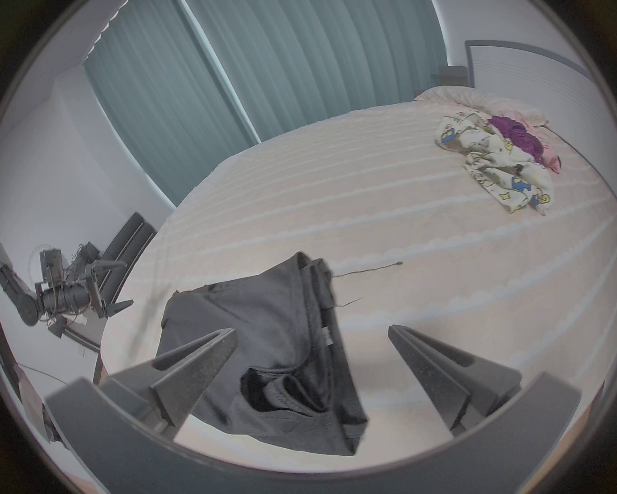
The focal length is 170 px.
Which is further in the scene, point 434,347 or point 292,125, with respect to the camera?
point 292,125

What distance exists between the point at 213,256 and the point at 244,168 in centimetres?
54.5

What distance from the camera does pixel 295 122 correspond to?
1.184 m

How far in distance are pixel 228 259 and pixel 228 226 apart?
11.7 centimetres

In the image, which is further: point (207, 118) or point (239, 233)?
point (207, 118)

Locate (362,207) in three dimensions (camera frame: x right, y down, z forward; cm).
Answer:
(8.9, -6.5, 26.2)

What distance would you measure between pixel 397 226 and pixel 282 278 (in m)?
0.170

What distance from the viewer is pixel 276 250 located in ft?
0.875

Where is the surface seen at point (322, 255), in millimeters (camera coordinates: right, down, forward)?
(19, 11, 229)

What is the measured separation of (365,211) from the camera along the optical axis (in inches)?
10.05

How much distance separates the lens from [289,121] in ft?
3.861

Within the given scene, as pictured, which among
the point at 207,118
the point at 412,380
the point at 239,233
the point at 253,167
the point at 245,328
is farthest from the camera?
the point at 207,118

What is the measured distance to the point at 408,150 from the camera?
0.335m

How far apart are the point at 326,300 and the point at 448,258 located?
0.152 meters

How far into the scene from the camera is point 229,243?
0.332 meters

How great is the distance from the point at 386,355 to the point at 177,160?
7.280 ft

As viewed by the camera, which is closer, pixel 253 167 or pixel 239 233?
pixel 239 233

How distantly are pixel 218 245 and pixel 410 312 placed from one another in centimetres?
36.6

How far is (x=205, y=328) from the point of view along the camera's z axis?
189 millimetres

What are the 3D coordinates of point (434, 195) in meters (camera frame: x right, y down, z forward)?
(0.206, -0.085, 0.224)

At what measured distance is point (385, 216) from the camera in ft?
0.769

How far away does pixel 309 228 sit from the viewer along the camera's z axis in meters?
0.274

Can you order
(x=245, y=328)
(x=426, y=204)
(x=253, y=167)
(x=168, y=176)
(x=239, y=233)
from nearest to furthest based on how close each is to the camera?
(x=245, y=328) → (x=426, y=204) → (x=239, y=233) → (x=253, y=167) → (x=168, y=176)
